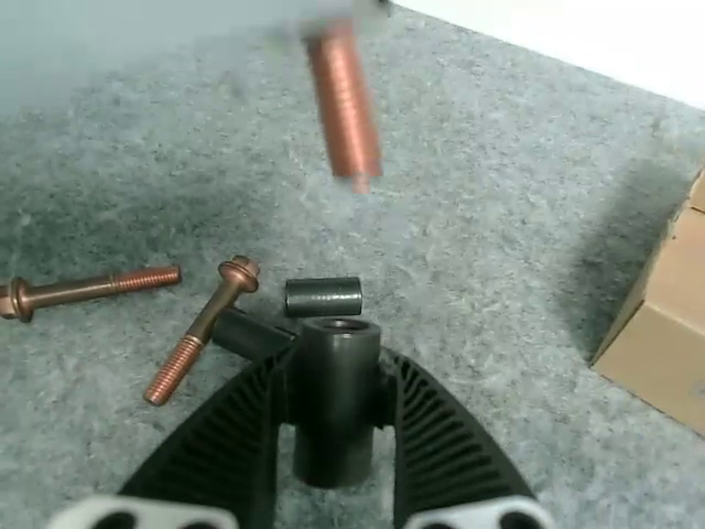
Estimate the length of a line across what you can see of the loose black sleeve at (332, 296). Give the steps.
True size ≈ 3.5 cm
Edge pixels: (285, 298), (362, 296)
Size in the image = √((362 - 285)² + (298 - 296)²) = 77 px
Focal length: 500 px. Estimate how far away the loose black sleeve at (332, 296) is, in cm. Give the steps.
Depth = focal length × true size / size in the image = 500 × 3.5 / 77 = 22.7 cm
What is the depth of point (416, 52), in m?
0.41
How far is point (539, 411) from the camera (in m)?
0.21
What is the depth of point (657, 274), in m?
0.20
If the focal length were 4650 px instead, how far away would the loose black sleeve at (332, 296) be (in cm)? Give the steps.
Depth = focal length × true size / size in the image = 4650 × 3.5 / 77 = 211.4 cm
